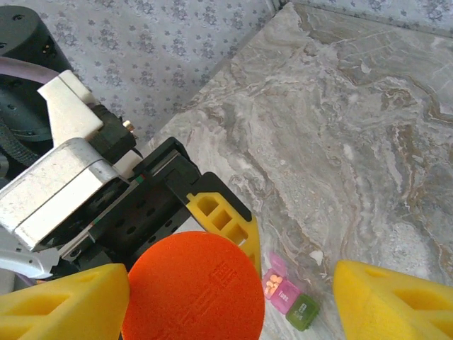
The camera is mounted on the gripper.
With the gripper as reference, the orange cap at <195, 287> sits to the left.
